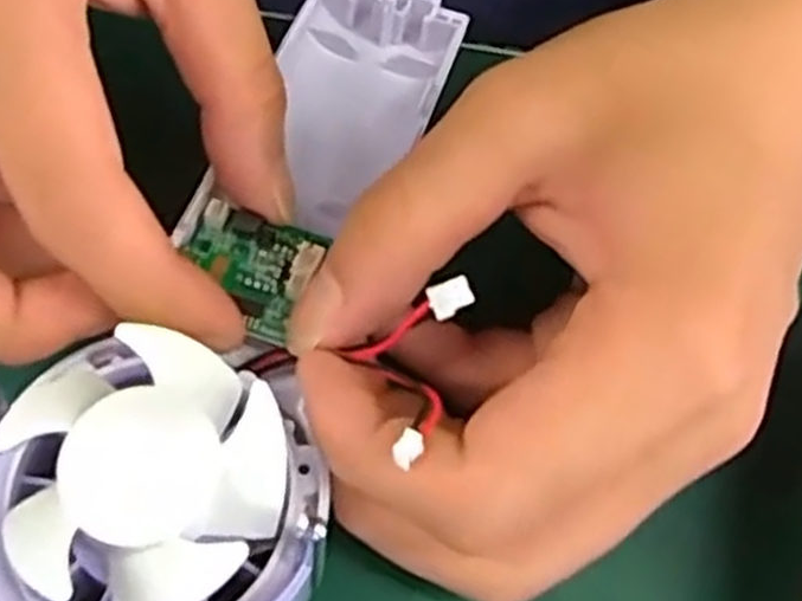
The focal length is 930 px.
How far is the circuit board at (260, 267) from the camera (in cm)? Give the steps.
Edge pixels: (174, 236), (301, 296)
Actual size ≈ 3.0 cm
Size in the image = sqrt((301 - 174)^2 + (296 - 236)^2) = 140 px
Depth = focal length * actual size / size in the image = 930 * 3.0 / 140 = 19.9 cm
